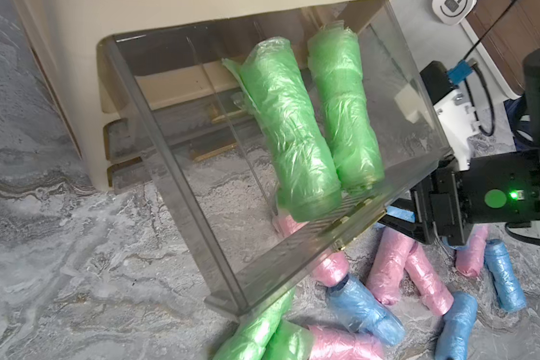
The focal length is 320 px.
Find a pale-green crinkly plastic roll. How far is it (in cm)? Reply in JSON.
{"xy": [334, 60], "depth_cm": 22.8}
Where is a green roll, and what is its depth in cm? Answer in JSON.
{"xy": [289, 347], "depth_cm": 33.2}
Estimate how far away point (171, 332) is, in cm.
31.9
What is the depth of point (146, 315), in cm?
31.2
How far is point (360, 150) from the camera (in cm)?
22.2
